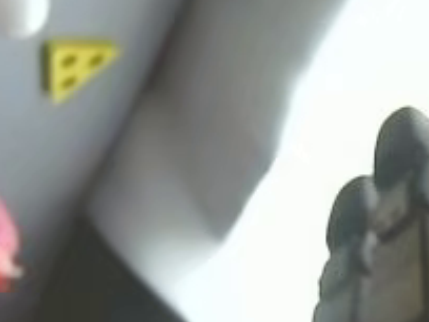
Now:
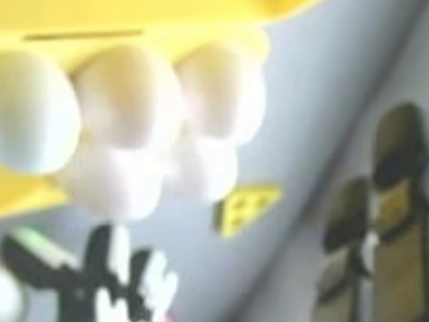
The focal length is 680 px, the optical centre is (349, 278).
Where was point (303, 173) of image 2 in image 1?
[142, 27]
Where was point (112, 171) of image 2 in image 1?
out of view
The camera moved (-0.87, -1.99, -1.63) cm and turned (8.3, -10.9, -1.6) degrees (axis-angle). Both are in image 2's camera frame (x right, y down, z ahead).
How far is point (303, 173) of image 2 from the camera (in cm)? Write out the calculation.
Match in image 1: (142, 27)
Lens distortion: small
Corrected for the turn = (142, 27) rotated by (-8.3, 10.9, 1.6) degrees = (288, 138)
Parallax in y = 138 − 173 = -35 px
Pixels from centre = 138 − 278 = -140 px
Depth = (focal length × move down − pixels from centre × move ahead) ÷ parallax = (680 × (-1.99) − (-140) × (-1.63)) ÷ (-35) = (-1353.2 − 228.2) ÷ (-35) = -1581.4 ÷ (-35) = 45.2 cm
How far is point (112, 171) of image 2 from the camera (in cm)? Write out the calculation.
Match in image 1: out of view, so can't triangulate
Depth ≈ 25.7 cm
